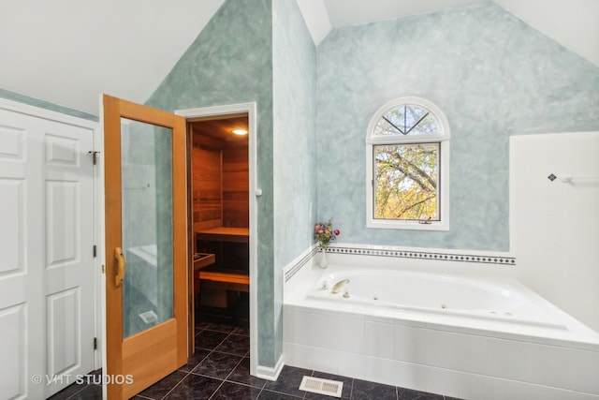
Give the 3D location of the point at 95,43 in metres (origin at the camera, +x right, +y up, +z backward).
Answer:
(-1.33, 1.02, -1.80)

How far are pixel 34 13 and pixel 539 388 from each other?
366cm

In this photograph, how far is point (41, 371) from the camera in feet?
5.87

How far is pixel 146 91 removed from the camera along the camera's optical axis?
2.27 meters

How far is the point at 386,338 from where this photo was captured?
199cm

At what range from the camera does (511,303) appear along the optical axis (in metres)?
2.33

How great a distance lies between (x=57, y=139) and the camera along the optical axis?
184 cm

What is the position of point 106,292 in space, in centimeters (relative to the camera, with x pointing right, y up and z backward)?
(-116, -56, -165)

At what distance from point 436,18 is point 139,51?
2860 mm

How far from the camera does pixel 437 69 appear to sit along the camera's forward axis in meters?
2.87

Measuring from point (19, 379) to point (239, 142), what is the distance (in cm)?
303

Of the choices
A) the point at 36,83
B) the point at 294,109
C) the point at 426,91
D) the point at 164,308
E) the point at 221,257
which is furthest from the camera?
the point at 221,257

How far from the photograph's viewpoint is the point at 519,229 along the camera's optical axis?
8.86ft

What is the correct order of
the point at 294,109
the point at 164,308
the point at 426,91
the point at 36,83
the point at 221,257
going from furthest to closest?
the point at 221,257 > the point at 426,91 > the point at 294,109 > the point at 164,308 > the point at 36,83

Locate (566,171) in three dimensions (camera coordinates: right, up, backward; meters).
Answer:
(2.48, 0.26, -2.55)

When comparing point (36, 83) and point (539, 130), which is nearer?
point (36, 83)

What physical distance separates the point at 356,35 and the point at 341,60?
309 mm

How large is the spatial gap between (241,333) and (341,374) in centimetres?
111

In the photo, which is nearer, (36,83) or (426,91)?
(36,83)

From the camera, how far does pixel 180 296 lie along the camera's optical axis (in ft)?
6.99

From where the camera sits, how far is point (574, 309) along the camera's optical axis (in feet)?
8.37

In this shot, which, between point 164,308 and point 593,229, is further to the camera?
point 593,229

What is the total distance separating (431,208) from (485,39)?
176 centimetres
